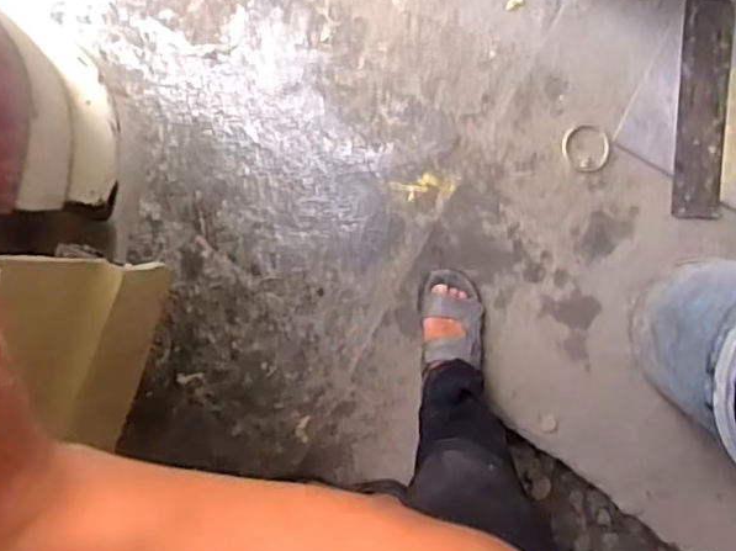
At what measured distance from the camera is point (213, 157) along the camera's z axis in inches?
52.92

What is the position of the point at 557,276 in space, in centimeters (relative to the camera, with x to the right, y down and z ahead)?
(35.0, 0.2, 135.2)

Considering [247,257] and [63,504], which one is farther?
[247,257]

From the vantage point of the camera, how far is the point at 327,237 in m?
1.31

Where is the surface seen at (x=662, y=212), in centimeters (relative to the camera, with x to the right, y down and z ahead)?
(54.2, -11.6, 133.1)

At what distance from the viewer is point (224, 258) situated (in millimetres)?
1347

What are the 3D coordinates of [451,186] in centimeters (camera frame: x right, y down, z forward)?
(14.8, -15.6, 130.3)

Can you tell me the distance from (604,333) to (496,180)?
1.179 ft

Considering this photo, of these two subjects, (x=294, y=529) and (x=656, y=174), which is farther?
(x=656, y=174)

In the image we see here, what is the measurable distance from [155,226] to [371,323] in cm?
42.3

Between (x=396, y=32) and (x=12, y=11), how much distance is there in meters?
0.67

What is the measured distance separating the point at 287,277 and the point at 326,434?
11.13 inches

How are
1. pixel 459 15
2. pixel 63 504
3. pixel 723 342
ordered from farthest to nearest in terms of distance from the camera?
pixel 459 15
pixel 723 342
pixel 63 504

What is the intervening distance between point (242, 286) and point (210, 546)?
1008mm

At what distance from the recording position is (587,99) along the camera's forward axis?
1.29 meters

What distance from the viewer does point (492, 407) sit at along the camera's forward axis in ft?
4.62

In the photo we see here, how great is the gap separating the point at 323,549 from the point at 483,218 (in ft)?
3.33

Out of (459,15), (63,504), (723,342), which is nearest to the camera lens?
(63,504)

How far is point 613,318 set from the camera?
137.7 cm

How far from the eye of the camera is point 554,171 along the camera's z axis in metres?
1.31

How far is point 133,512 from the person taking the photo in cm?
33.9

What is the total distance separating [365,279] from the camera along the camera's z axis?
1.32 meters

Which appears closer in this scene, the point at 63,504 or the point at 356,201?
the point at 63,504
